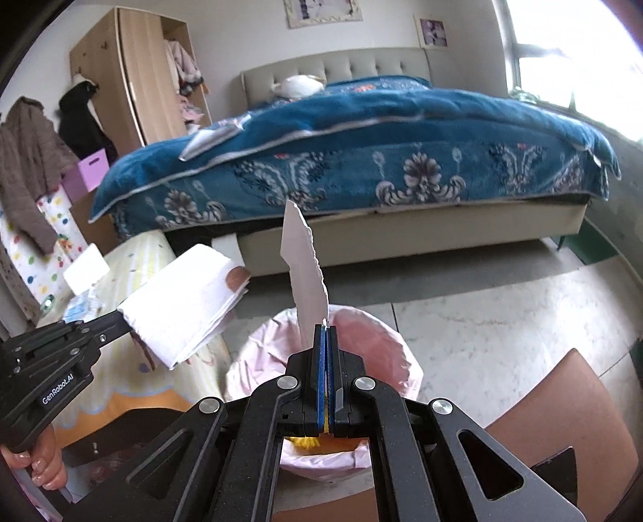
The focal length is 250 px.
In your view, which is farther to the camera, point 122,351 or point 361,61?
point 361,61

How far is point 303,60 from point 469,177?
2.156 metres

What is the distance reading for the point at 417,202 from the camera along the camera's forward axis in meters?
0.536

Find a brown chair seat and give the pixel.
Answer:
(563,410)

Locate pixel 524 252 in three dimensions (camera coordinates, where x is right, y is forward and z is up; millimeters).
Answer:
(811, 764, 83)

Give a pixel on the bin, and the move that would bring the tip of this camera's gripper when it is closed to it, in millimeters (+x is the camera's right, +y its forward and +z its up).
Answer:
(373, 341), offset (76, 247, -72)

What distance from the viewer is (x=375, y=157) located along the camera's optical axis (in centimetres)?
46.7

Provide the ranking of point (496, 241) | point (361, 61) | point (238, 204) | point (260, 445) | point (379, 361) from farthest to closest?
point (361, 61) > point (496, 241) > point (238, 204) > point (379, 361) > point (260, 445)

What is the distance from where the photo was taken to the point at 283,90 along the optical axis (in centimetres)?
154.8

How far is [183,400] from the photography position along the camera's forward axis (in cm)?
20.1

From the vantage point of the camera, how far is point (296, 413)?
0.228ft

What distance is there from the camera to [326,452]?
316 millimetres

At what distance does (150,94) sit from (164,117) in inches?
9.53

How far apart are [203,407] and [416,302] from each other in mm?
720

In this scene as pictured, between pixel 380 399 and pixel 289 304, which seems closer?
pixel 380 399

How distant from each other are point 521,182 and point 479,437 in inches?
27.57

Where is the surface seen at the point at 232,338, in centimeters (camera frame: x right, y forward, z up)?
(-28.9, 72.6, -20.5)

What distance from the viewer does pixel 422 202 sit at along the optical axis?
0.534 m

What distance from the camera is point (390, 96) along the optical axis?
40.2cm
